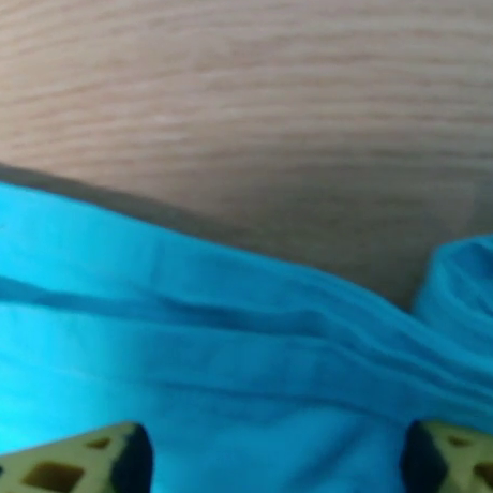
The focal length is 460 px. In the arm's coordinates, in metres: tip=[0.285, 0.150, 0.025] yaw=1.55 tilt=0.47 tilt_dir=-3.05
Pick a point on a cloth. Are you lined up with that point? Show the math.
Cloth: pixel (13, 318)
Where the gripper would land: (291, 428)
Error right in the picture ≈ -0.074 m
Error up in the picture ≈ 0.023 m
Picture right, in the arm's axes = (cos(yaw), sin(yaw)) = (cos(1.55), sin(1.55)) = (0.021, 1.000)
Picture up, in the arm's axes = (-sin(yaw), cos(yaw)) = (-1.000, 0.021)
Move = error right × picture right + error up × picture up = -0.074 × (0.021, 1.000) + 0.023 × (-1.000, 0.021) = (-0.025, -0.074) m
Target = tip + move = (0.285, 0.150) + (-0.025, -0.074) = (0.260, 0.076) m
Length of the move = √((-0.025)² + (-0.074)²) = 0.078 m
Lined up (within 0.02 m)? 0.078 ≥ 0.02, so no
